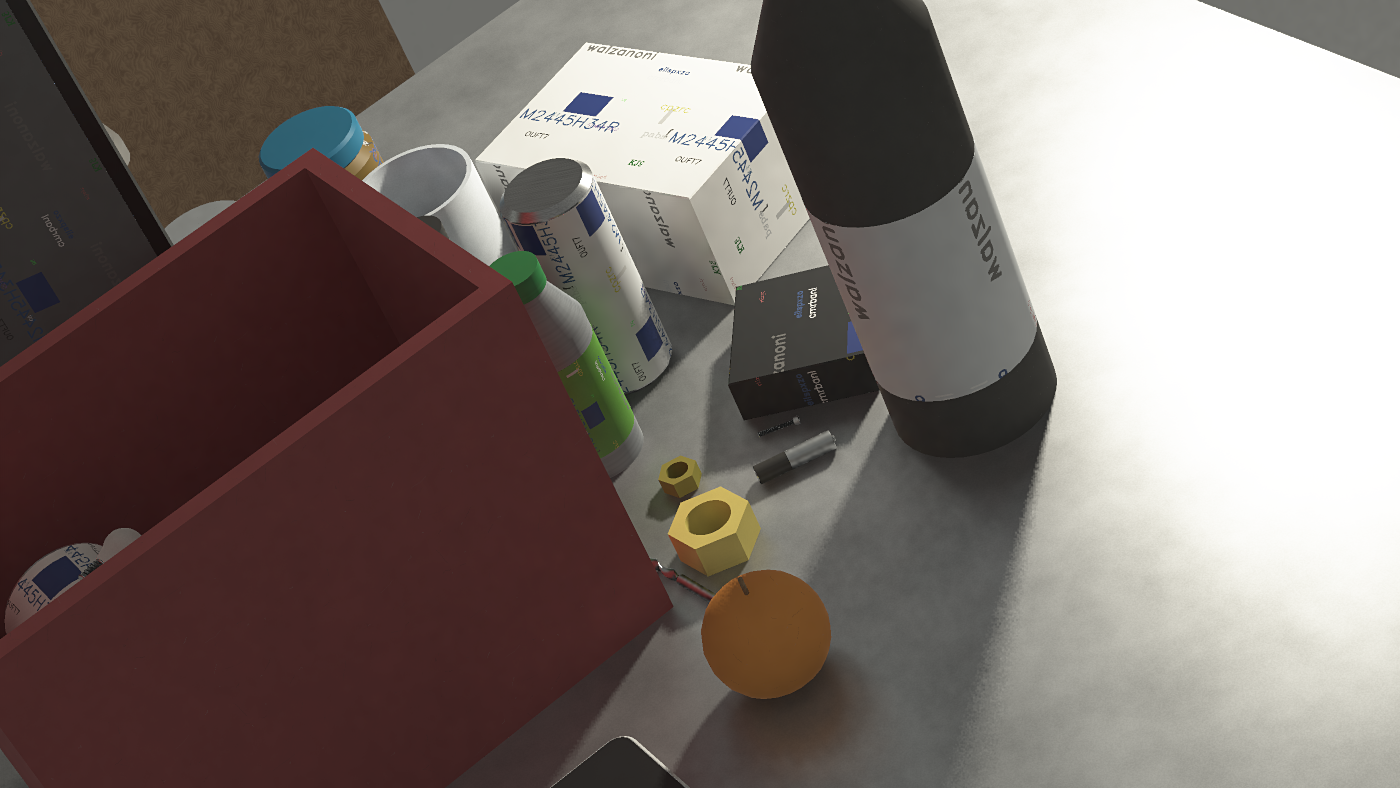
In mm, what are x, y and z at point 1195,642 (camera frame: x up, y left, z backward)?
(-114, -226, -1318)

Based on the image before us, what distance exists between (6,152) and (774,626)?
1.529ft

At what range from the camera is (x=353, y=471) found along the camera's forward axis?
1312 mm

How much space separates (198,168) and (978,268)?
2185 millimetres

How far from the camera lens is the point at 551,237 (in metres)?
1.52

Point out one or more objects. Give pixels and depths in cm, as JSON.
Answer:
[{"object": "nut", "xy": [680, 476], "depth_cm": 153.0}]

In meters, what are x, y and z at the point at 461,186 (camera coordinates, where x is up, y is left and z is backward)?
(0.116, 0.133, -1.614)

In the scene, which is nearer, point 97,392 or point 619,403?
point 97,392

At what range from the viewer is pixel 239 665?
1317 mm

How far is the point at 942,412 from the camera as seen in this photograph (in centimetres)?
144.7

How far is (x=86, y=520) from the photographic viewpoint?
146.5 centimetres

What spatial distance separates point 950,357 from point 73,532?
45.2cm

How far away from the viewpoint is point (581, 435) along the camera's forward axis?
1.38m

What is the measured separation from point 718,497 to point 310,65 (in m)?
2.11

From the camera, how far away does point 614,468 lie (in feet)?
5.07

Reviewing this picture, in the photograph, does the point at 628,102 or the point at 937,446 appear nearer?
the point at 937,446

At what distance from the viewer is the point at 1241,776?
1252 mm
